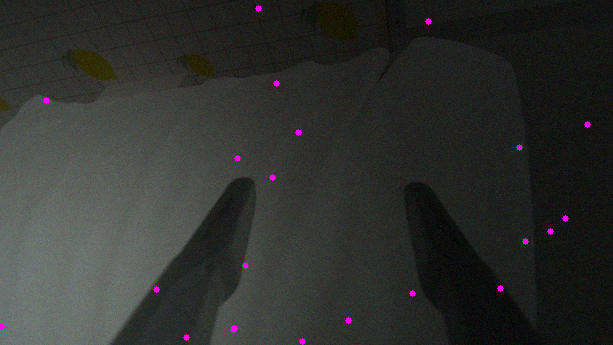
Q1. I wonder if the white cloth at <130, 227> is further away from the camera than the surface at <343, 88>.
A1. No

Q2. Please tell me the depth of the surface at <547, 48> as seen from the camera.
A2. 0.280 m

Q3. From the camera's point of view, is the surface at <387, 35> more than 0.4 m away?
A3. Yes

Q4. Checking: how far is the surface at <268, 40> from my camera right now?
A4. 0.833 m

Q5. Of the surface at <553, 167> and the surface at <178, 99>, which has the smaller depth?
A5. The surface at <553, 167>

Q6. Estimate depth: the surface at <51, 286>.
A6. 0.196 m

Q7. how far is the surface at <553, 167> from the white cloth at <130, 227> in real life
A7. 0.231 m

